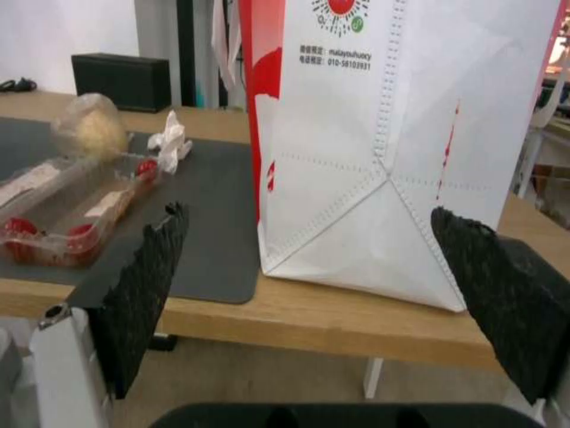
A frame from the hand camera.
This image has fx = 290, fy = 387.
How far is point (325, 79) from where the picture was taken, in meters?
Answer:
The depth is 0.236 meters.
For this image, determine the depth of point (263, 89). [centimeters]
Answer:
25.3 centimeters from the camera.
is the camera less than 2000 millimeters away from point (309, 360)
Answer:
Yes.
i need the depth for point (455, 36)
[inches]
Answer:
About 8.1 inches from the camera.
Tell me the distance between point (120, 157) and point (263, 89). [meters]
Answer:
The distance is about 0.324 meters.
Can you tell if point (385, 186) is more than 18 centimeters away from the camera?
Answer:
Yes.
